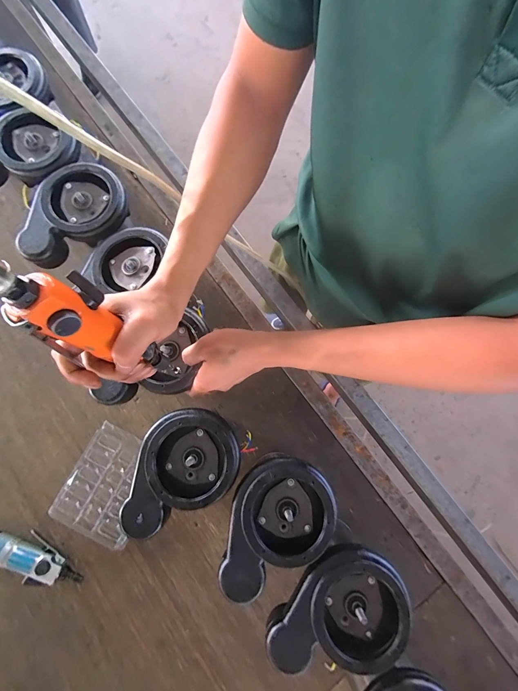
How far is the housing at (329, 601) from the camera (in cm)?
33.7
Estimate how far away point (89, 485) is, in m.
0.49
